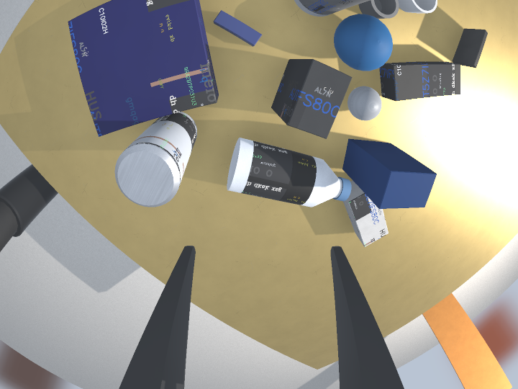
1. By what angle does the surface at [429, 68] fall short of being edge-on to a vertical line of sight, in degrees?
90 degrees
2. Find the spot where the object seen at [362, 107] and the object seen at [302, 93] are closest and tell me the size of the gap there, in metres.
0.04 m
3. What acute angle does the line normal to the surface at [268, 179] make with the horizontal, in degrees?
83 degrees
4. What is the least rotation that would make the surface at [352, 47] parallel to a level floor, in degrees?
50 degrees
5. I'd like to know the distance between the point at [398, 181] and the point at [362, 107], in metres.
0.09 m
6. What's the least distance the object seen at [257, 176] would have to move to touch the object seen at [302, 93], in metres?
0.04 m
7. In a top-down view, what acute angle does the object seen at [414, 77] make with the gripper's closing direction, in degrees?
12 degrees
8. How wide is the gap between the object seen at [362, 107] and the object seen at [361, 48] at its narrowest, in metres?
0.02 m
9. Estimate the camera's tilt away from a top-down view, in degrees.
30 degrees
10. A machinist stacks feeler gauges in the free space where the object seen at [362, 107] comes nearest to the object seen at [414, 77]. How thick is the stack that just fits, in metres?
0.02 m
